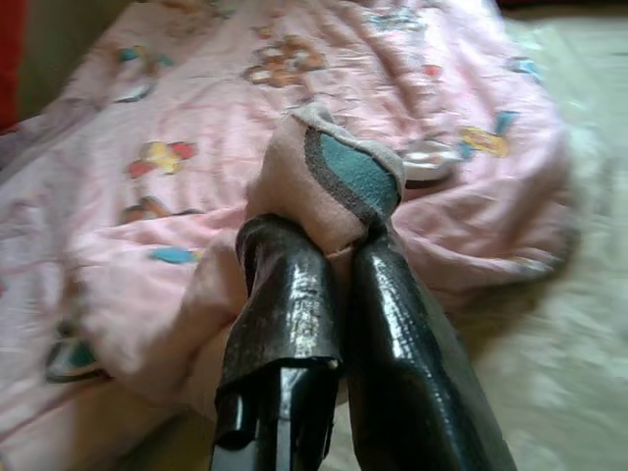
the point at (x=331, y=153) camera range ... 3 inches
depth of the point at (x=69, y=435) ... 11 inches
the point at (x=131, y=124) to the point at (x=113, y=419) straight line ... 20 inches
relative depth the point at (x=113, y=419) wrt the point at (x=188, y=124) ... -14 inches
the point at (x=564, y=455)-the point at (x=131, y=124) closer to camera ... the point at (x=564, y=455)
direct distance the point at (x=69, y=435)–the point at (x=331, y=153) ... 13 inches
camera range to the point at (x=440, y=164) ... 18 inches
